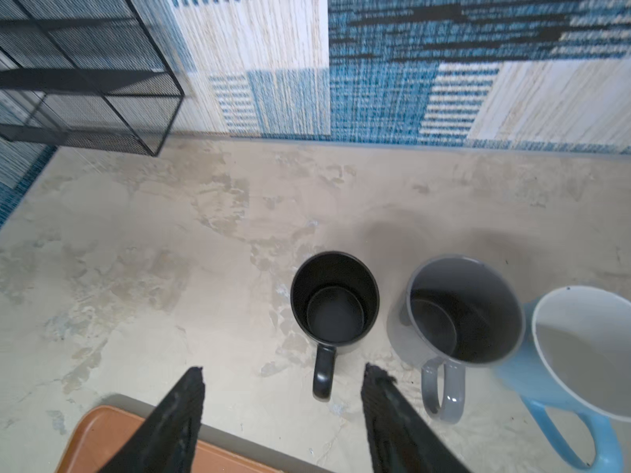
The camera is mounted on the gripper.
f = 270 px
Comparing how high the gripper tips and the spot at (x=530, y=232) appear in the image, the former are lower.
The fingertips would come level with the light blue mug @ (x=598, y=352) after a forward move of 9.3 cm.
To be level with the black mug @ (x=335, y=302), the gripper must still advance 19.8 cm.
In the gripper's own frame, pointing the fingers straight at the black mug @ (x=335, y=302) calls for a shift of 6.8 cm right and 13.5 cm down.
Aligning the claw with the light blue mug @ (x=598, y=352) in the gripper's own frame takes 26.6 cm right and 9.7 cm down.
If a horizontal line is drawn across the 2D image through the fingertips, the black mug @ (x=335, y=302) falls above it.
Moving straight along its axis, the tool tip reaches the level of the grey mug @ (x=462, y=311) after 14.7 cm.
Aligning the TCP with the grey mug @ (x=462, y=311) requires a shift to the right.
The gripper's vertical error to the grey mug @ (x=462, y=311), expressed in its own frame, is 10.4 cm down.
